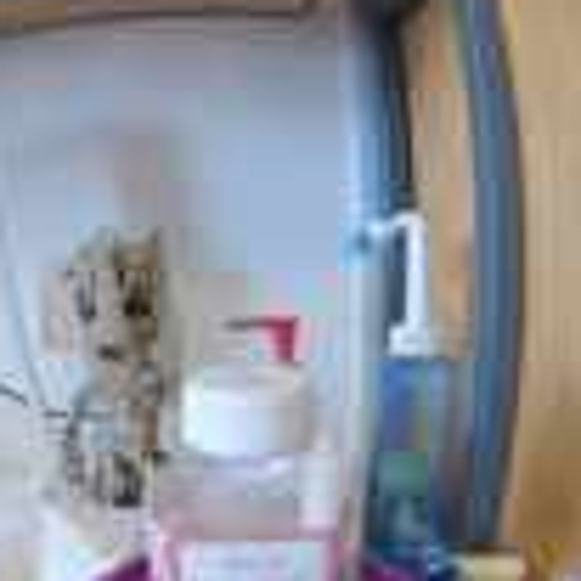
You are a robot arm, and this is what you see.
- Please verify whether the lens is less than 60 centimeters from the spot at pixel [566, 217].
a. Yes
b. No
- a
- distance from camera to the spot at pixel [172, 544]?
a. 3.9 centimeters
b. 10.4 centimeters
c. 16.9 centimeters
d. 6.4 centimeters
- b
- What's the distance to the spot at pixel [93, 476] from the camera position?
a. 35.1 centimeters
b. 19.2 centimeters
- a
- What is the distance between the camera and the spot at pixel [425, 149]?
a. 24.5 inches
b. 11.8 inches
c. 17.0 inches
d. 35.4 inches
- c
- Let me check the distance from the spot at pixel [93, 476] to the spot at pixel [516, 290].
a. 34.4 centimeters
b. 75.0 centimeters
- a
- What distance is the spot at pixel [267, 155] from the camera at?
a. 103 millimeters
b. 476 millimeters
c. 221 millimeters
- b
